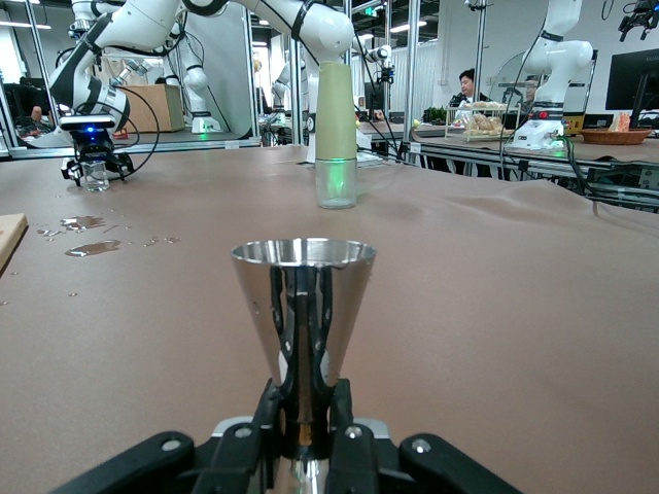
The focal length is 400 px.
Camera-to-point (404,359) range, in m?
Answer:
0.275 m.
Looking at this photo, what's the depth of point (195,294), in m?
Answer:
0.378 m.
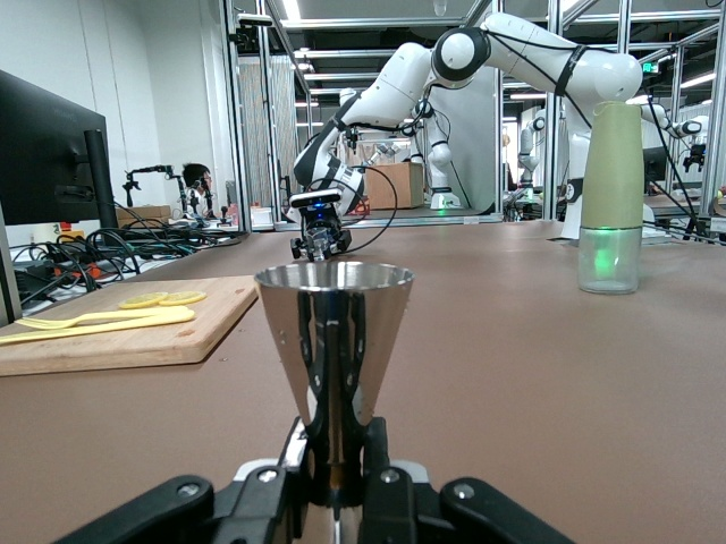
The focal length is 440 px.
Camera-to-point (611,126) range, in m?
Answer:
0.528 m.
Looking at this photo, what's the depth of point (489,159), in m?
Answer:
2.540 m.
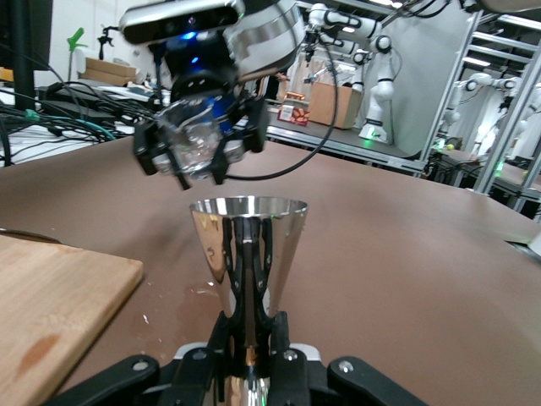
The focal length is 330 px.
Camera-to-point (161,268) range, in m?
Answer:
0.338 m.
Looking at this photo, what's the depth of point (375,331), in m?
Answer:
0.321 m.
